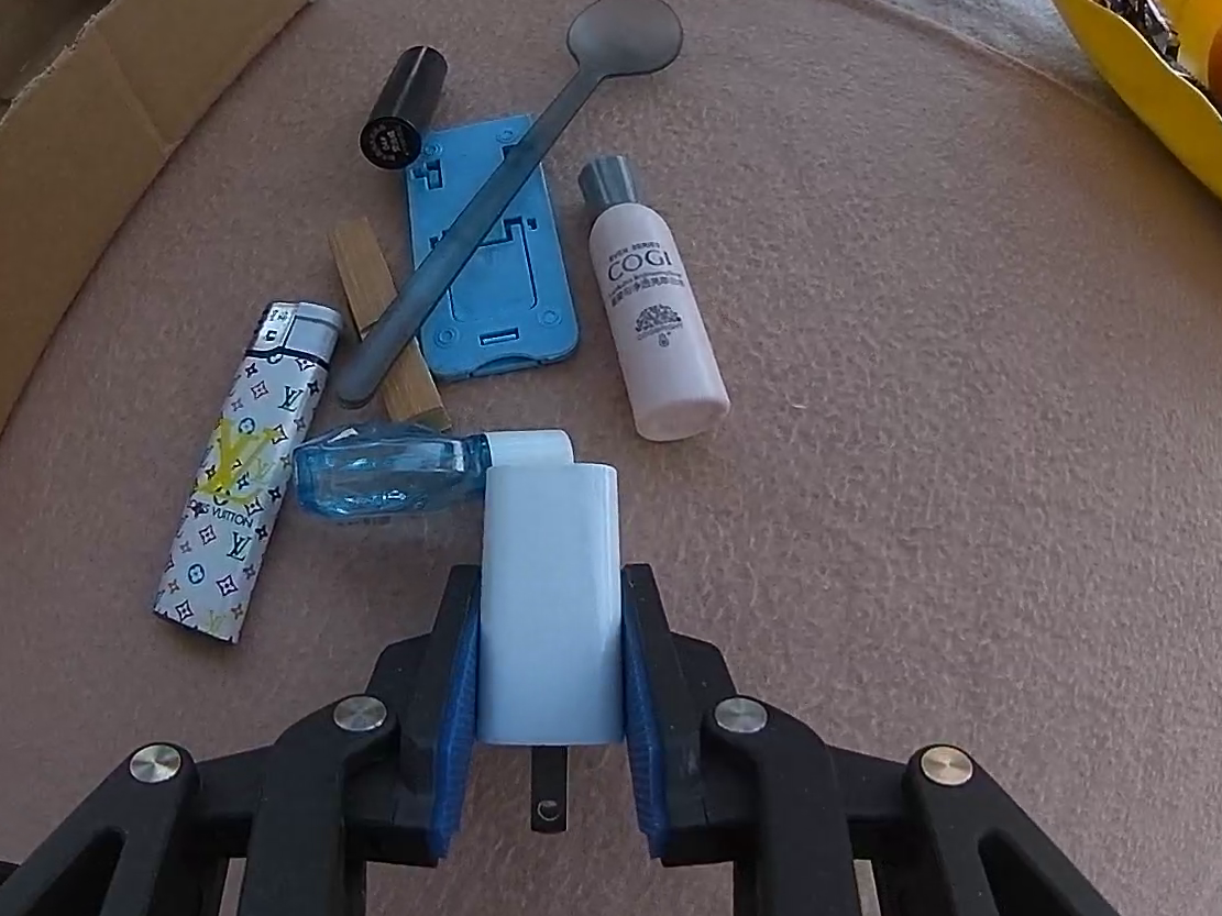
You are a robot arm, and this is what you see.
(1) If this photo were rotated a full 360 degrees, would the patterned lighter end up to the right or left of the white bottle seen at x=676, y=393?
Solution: left
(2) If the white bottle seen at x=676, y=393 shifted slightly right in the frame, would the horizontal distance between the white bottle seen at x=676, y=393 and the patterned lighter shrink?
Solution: no
